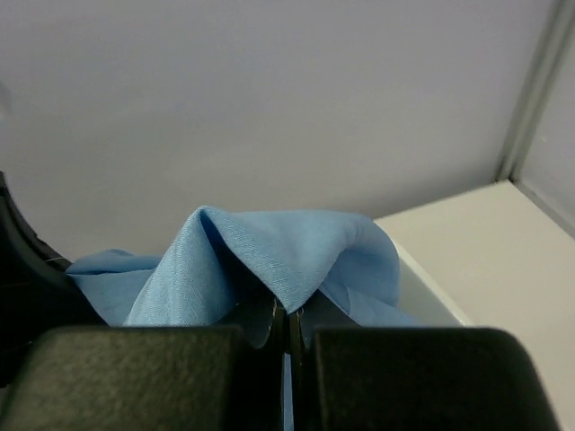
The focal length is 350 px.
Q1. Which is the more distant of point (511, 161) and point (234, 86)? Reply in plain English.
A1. The more distant is point (511, 161).

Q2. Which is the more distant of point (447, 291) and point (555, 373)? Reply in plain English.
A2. The more distant is point (447, 291).

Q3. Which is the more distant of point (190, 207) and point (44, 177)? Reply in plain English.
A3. The more distant is point (190, 207).

